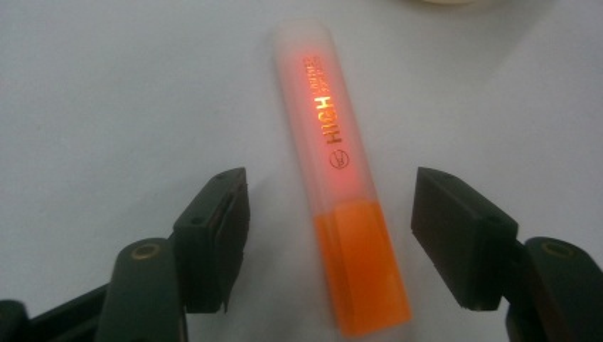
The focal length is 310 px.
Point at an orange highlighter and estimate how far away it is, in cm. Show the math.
Pixel: (342, 193)
Endpoints: (306, 186), (368, 168)
Span in pixels = sqrt((368 - 306)^2 + (186 - 168)^2) = 65 px
Actual span: about 2.3 cm
Distance from the camera = focal length * actual span / span in pixels = 310 * 2.3 / 65 = 11.0 cm
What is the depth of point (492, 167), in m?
0.13
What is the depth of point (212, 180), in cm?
8.6
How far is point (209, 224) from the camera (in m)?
0.07
